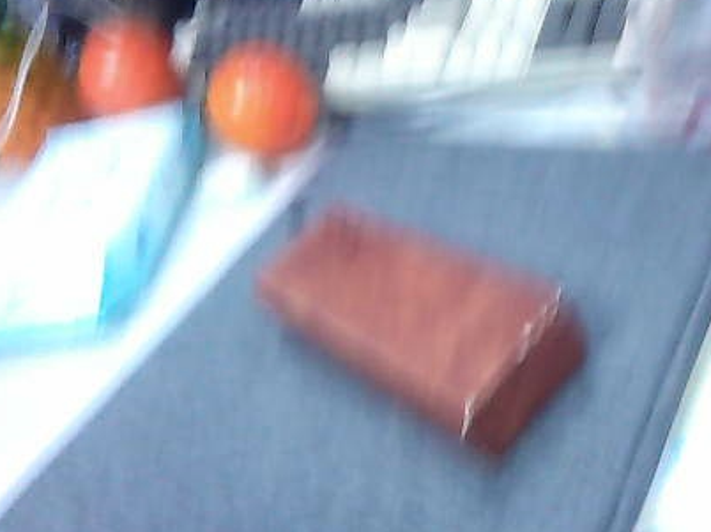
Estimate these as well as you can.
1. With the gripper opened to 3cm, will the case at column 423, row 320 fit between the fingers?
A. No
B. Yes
A.
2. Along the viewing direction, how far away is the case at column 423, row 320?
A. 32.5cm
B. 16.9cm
A.
